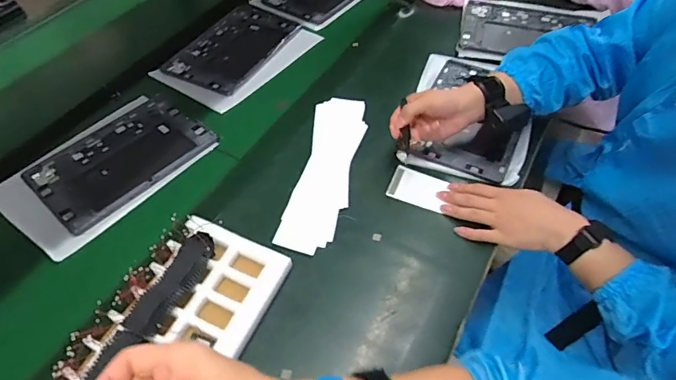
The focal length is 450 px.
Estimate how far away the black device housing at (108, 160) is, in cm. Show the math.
Edges: (46, 207), (183, 114)
Physical size ≈ 26.2 cm
Size in the image = √((183 - 46)² + (207 - 114)²) = 166 px
Distance from the camera = focal length × physical size / size in the image = 450 × 26.2 / 166 = 71.0 cm
